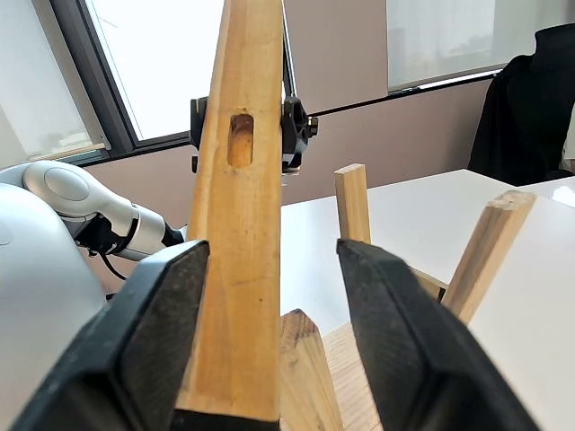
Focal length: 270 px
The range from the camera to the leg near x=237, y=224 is one hundred nineteen millimetres.
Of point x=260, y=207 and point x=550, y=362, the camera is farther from point x=550, y=362.
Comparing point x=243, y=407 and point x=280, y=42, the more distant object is point x=280, y=42.
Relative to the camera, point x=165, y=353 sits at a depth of sixty-seven millimetres.
